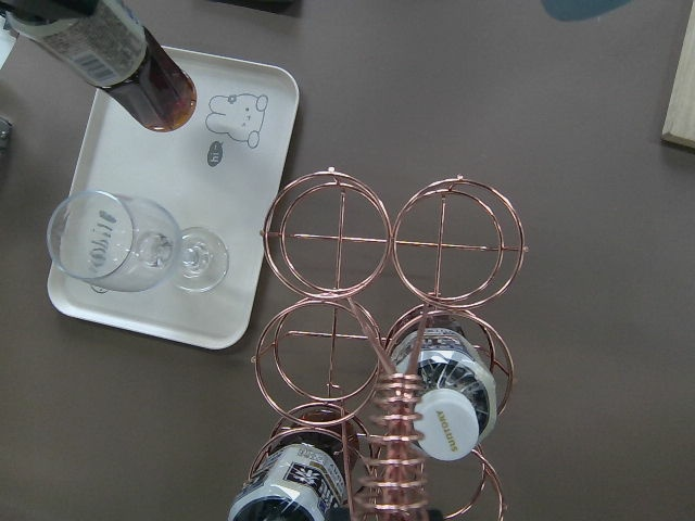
How far apart, point to point, are the point at column 512, row 499 and the point at column 481, row 17? Measure in cm. Format: JSON
Answer:
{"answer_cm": 50.1}
How far apart, point to point, are the point at column 560, row 286 and the point at column 293, row 353? Measure in cm. Format: JSON
Answer:
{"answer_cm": 28.3}
How far apart, point to point, are the point at column 216, row 343 and the point at column 653, row 42? Measure in cm. Format: JSON
Answer:
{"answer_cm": 55.5}
What's the z-distance of the point at column 525, row 448 from the camera? Measure in cm. Format: JSON
Answer:
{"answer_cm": 50.5}
how far away is the point at column 653, row 42 from the camera in this shot
Measure in cm. Format: JSON
Answer:
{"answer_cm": 52.8}
What depth would a depth sensor at the camera report for the point at column 216, row 343? Measure in cm. Format: JSON
Answer:
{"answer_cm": 52.4}
Depth of the point at column 293, row 353 from the viewer? Measure in cm. Format: JSON
Answer:
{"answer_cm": 52.7}
What's the depth of the point at column 560, row 286 in this frame? Measure in cm. Format: JSON
Answer:
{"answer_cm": 51.5}
